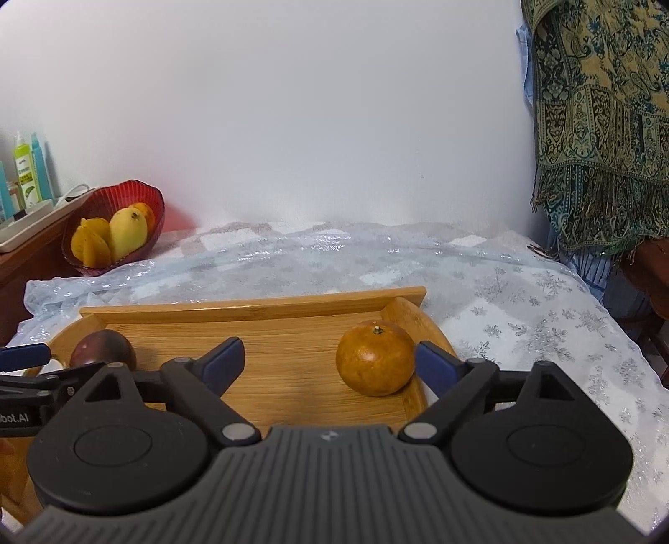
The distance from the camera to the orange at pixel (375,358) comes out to 0.18 meters.
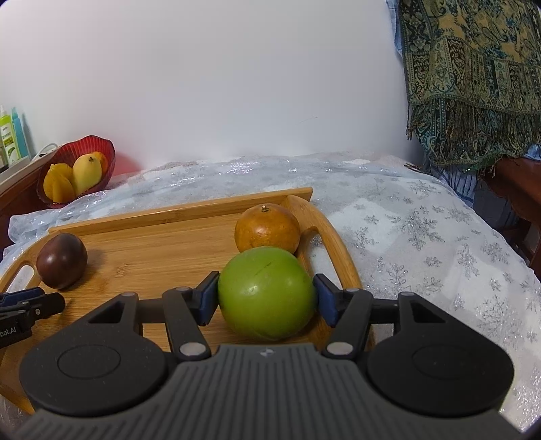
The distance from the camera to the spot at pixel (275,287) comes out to 0.11 meters.
